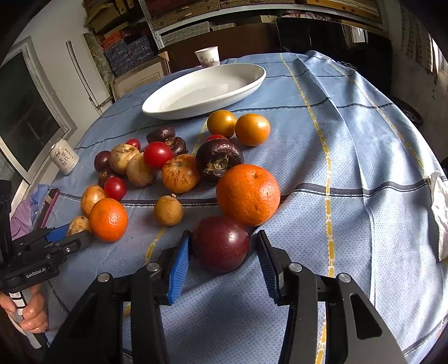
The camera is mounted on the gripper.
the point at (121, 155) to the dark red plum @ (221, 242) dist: 18.4 centimeters
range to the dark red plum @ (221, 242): 10.0 centimeters
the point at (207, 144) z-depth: 14.7 centimeters
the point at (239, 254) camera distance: 10.2 centimeters
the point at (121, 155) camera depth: 19.6 centimeters
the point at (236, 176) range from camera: 11.9 centimeters
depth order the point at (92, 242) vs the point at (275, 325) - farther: the point at (92, 242)
